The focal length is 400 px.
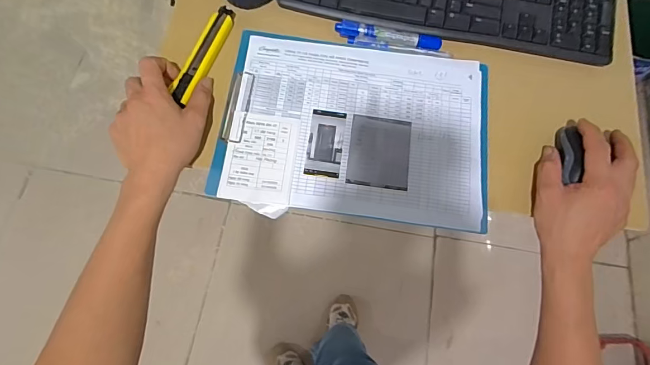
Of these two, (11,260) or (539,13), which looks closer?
(539,13)

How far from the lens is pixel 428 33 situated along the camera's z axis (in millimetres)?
507

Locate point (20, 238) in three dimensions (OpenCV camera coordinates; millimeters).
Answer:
(-1223, 223, 1593)

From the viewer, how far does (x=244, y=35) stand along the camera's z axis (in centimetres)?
51.1

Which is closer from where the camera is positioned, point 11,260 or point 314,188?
point 314,188

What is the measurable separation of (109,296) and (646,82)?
202.0 cm

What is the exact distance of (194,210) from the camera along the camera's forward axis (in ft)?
5.234

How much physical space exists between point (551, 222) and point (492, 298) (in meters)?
1.273

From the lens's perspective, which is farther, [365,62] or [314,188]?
[365,62]

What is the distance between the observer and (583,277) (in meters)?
0.418

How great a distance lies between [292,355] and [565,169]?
1169 mm

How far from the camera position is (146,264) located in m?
0.395

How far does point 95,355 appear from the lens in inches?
13.26

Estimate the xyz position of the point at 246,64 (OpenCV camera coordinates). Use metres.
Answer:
(-0.098, -0.148, 0.495)

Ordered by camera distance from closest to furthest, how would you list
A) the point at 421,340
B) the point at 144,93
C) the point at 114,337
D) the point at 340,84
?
the point at 114,337, the point at 144,93, the point at 340,84, the point at 421,340

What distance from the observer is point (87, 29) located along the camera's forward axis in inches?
71.72

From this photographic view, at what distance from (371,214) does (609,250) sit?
5.306 feet

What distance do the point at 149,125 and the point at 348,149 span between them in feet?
0.727

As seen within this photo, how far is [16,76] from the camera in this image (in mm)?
1743

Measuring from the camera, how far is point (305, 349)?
1.446 meters

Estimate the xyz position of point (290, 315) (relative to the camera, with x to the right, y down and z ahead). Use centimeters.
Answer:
(-13.1, 49.9, 148.5)

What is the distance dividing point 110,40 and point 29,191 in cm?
74.5

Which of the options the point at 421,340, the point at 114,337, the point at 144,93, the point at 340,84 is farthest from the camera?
the point at 421,340
